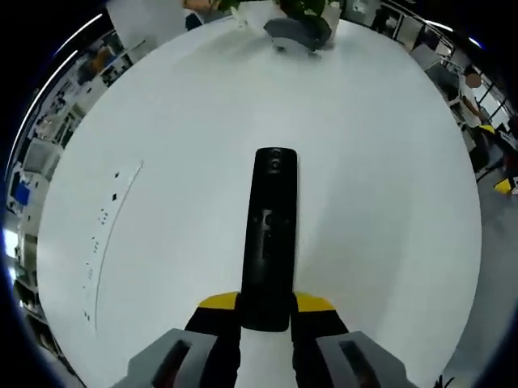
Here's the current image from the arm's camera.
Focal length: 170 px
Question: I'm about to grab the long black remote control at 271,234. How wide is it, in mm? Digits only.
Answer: 37

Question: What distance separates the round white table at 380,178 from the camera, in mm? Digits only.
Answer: 158

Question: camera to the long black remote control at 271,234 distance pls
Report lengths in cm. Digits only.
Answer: 12.0

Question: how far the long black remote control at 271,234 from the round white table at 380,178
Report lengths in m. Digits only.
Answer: 0.138

